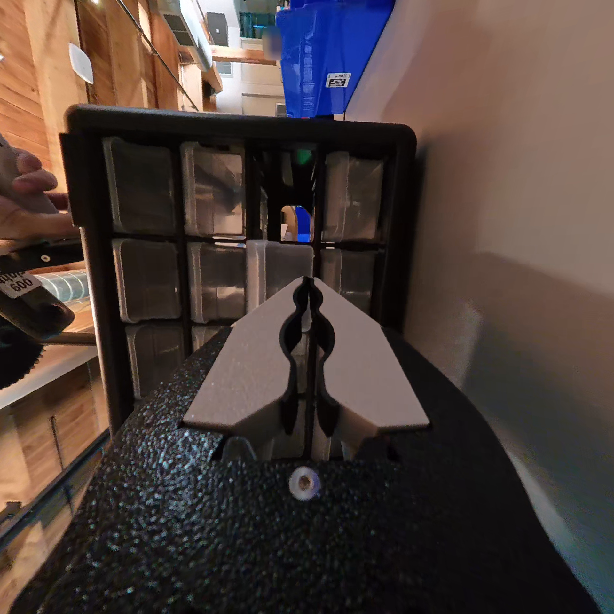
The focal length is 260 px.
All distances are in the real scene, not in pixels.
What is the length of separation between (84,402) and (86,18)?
4.727m

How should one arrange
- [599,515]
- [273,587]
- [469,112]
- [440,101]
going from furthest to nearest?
1. [440,101]
2. [469,112]
3. [599,515]
4. [273,587]

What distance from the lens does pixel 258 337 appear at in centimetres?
9.2

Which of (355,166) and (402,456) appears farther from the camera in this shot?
(355,166)

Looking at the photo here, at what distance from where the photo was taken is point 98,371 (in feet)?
11.319

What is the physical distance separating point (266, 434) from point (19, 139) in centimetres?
393.8

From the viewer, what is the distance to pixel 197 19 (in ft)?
13.707

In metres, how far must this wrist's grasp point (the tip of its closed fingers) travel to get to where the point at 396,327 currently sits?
0.078

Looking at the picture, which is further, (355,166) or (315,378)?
(315,378)

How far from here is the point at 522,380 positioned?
8.7cm

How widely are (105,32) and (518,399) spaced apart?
18.696 feet

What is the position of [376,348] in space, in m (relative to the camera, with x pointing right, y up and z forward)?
(0.024, -0.014, 0.088)

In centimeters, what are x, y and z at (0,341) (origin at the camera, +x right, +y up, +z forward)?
(-107.8, -12.0, 90.7)

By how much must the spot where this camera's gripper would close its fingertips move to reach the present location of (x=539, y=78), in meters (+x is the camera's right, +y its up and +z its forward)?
(0.076, 0.060, -0.069)

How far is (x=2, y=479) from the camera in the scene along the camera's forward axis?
2.197m

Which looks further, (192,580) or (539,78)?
(539,78)

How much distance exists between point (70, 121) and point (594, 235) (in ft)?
0.781

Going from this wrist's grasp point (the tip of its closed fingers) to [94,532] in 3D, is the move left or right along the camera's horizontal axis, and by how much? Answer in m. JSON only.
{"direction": "left", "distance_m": 0.038}

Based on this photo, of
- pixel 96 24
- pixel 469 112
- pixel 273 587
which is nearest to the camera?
pixel 273 587

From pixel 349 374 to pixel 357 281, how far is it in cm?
11.4

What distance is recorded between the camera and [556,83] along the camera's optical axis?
79 millimetres

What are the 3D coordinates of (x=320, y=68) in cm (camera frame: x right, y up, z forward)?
(1.6, 28.8, 31.2)

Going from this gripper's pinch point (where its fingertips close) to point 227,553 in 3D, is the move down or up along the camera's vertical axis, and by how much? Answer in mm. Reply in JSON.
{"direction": "down", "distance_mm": 54}

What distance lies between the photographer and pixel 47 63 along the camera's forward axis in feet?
8.313

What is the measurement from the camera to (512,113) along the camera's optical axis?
0.095 metres

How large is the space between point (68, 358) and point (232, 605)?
2.665 meters

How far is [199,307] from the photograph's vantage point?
179 millimetres
